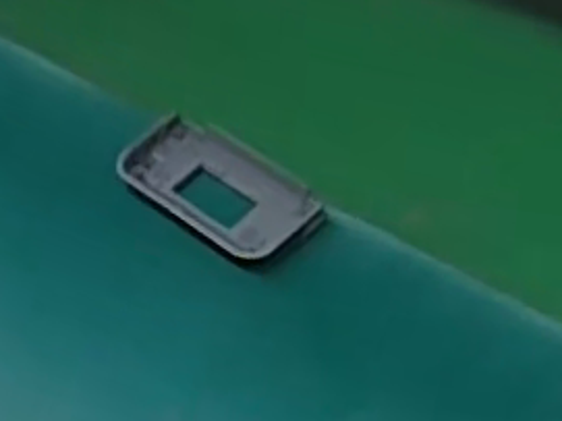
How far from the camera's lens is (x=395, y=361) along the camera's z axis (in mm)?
353

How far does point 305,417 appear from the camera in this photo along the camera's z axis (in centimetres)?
34.5

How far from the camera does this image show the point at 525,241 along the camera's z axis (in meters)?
0.497

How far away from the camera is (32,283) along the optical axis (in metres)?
0.396

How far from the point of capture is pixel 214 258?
0.388m

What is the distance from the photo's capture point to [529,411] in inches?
13.26

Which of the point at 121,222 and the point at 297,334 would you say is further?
the point at 121,222

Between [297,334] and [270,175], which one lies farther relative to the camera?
[270,175]

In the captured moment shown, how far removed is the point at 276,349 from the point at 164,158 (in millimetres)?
92

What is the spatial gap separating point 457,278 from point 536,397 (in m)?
0.049

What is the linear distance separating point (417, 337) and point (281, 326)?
44mm

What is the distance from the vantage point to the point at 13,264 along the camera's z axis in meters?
0.403

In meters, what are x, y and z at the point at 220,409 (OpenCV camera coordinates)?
(-0.019, 0.062, 0.354)

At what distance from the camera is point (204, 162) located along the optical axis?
1.366ft

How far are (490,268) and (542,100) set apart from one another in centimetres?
7.3

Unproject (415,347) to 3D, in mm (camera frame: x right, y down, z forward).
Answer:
(42, 42, 355)

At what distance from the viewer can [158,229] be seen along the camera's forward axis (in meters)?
0.400

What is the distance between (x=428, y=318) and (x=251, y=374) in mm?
58

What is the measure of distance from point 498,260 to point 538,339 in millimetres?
141

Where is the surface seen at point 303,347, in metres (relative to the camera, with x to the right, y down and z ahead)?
(0.007, 0.043, 0.362)
